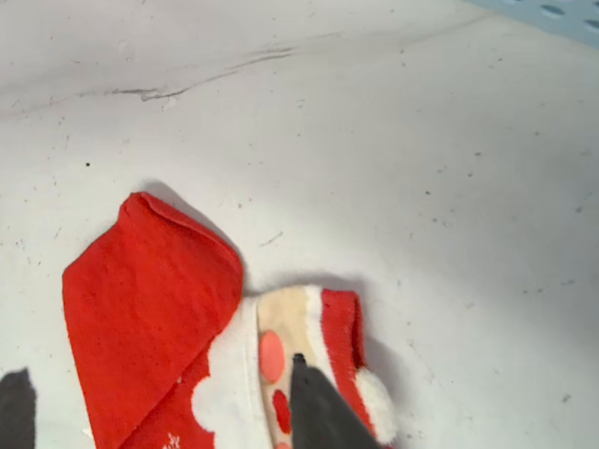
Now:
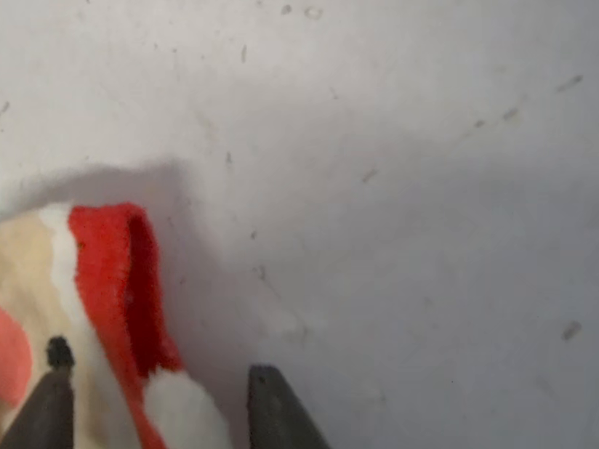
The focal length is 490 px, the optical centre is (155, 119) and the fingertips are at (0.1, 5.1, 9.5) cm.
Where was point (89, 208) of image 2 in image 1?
[331, 290]
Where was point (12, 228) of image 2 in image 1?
[289, 292]
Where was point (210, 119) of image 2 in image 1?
[390, 262]
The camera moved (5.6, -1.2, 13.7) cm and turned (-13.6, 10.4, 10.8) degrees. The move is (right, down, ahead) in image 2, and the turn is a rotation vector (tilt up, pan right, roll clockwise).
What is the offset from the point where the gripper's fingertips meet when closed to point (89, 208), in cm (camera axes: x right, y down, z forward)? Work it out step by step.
In image 1: (331, 290)
Lens distortion: small
Corrected for the turn = (331, 290) rotated by (13.6, -10.4, -10.8) degrees = (246, 138)
Shift in x = 246 - 89 = 157 px
Pixels from centre = 246 - 155 = 91 px
Depth = (focal length * move right - pixels from centre * move ahead) / shift = (490 * 5.6 - 91 * 13.7) / 157 = (2744 - 1246.7) / 157 = 1497.3 / 157 = 9.5 cm
Right of the camera = (x - centre x) * depth / focal length = (89 - 155) * 9.5 / 490 = -1.3 cm
Down from the camera = (y - centre y) * depth / focal length = (208 - 119) * 9.5 / 490 = 1.7 cm
From the fingertips = (right, down, depth) - fingertips = (-1.3, 1.7, 9.5) - (0.1, 5.1, 9.5) = (-1.4, -3.4, 0.0) cm
If I closed now, would that point be between the fingertips? no
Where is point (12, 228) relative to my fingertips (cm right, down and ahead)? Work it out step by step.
In image 1: (289, 292)
Lens distortion: small
Corrected for the turn = (289, 292) rotated by (13.6, -10.4, -10.8) degrees = (210, 148)
Shift in x = 210 - 12 = 198 px
Pixels from centre = 210 - 155 = 55 px
Depth = (focal length * move right - pixels from centre * move ahead) / shift = (490 * 5.6 - 55 * 13.7) / 198 = (2744 - 753.5) / 198 = 1990.5 / 198 = 10.1 cm
Right of the camera: about -2.9 cm
Down from the camera: about 2.1 cm
From the fingertips = (right, down, depth) - fingertips = (-2.9, 2.1, 10.1) - (0.1, 5.1, 9.5) = (-3.0, -3.0, 0.6) cm
If I closed now, would that point be between the fingertips? no
